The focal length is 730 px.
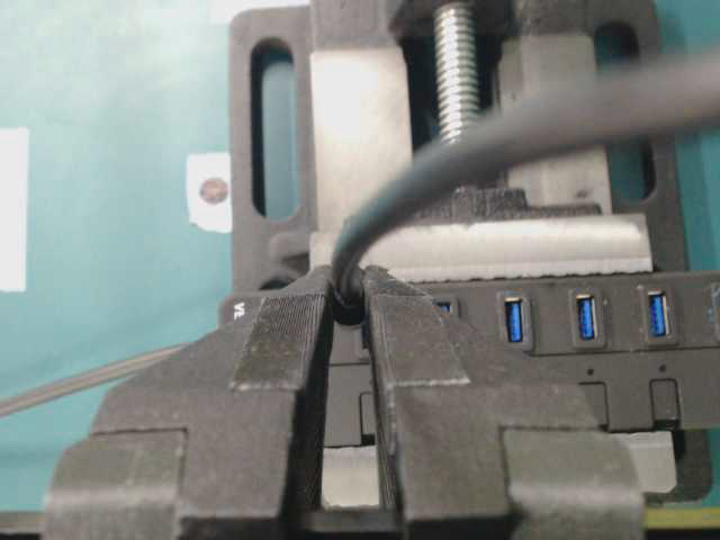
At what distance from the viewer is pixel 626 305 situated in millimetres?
211

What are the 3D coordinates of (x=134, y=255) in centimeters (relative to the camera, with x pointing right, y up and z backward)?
(-8.2, 0.8, -27.2)

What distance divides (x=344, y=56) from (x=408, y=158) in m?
0.04

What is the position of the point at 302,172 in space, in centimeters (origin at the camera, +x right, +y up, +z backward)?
(-2.0, 3.9, -26.8)

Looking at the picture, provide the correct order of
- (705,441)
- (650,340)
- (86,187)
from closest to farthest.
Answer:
1. (650,340)
2. (705,441)
3. (86,187)

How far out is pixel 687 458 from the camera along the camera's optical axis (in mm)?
248

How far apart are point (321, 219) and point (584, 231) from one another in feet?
0.28

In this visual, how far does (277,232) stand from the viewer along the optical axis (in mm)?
261

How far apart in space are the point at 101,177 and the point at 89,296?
4.6 cm

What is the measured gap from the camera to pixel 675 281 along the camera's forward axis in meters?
0.21

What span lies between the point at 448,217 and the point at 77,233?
0.467 ft

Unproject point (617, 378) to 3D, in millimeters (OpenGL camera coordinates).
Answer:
(74, -29, -208)

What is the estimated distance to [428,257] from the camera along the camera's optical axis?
0.705 feet

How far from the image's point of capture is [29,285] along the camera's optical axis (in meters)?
0.27

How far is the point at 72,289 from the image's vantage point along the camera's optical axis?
0.887ft

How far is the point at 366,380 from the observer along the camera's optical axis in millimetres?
208

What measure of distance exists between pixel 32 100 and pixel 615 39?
22.7 cm

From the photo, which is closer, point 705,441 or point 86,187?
point 705,441

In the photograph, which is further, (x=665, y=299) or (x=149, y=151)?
(x=149, y=151)

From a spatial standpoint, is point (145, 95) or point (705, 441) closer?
point (705, 441)

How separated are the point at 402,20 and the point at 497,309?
0.350ft

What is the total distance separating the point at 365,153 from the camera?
0.25m

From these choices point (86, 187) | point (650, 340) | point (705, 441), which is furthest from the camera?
point (86, 187)
